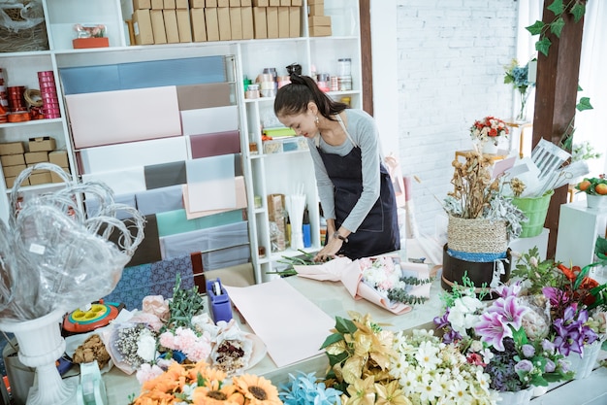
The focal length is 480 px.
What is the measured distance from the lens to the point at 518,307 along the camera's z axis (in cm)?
135

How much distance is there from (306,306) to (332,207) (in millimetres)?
1123

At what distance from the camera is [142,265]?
3.34 metres

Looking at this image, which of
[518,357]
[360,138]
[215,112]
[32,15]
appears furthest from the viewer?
[215,112]

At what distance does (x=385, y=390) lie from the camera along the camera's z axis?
1.16 meters

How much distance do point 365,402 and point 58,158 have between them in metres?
2.79

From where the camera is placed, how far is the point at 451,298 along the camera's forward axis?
142 centimetres

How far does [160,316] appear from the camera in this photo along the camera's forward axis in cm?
142

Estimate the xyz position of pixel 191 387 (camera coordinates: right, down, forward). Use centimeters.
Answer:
(-23, 38, 99)

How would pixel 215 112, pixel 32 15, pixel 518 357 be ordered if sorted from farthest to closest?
pixel 215 112, pixel 32 15, pixel 518 357

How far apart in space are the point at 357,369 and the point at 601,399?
815 mm

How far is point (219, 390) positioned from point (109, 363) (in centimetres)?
55

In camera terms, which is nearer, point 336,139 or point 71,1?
point 336,139

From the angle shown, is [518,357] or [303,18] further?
[303,18]

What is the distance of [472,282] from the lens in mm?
1597

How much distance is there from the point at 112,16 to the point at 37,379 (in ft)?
8.84

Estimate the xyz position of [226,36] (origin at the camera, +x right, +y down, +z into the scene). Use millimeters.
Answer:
(-523, -1125, 3273)

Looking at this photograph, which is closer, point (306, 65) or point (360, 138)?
point (360, 138)

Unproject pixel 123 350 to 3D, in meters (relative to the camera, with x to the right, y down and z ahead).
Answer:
(-0.49, 0.40, 1.31)

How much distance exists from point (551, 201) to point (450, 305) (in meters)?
1.56

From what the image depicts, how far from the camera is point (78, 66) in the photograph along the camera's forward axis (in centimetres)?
320

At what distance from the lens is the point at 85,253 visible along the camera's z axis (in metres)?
1.10

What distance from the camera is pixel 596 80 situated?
14.2 feet
